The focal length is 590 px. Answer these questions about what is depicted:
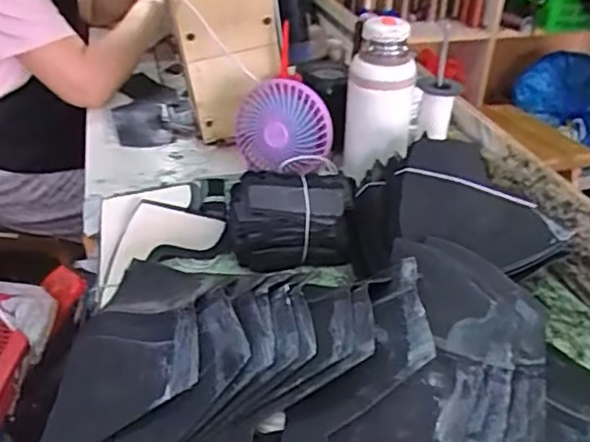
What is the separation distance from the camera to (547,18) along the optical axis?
5.346 feet

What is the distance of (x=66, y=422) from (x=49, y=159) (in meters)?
0.607

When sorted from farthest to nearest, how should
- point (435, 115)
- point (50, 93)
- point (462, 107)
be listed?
point (50, 93), point (462, 107), point (435, 115)

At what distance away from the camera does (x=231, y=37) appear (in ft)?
2.372

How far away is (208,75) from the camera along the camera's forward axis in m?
0.742

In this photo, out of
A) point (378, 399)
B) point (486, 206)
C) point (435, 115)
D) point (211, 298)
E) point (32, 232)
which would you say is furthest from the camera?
point (32, 232)

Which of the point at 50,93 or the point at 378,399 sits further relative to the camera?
the point at 50,93

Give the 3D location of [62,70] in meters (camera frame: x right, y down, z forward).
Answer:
(-0.331, -0.215, 0.840)

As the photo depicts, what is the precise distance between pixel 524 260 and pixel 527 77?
1.437 meters

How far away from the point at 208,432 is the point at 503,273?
0.301m

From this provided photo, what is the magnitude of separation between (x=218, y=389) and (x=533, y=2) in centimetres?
153.1

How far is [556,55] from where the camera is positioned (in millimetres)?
1803

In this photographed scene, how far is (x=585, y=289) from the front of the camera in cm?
63.5

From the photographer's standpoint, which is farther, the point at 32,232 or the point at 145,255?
the point at 32,232

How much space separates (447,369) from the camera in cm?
46.7

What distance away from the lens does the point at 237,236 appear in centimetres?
63.7

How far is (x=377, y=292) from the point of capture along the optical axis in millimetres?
520

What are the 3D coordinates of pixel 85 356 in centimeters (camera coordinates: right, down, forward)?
(-17.1, 11.1, 48.1)

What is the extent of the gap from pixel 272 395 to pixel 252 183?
0.253 metres

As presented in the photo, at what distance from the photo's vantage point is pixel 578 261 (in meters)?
0.637

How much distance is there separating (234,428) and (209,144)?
0.455 m

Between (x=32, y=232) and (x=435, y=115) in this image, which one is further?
(x=32, y=232)

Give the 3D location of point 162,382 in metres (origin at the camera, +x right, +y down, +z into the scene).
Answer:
(-0.106, 0.129, 0.468)
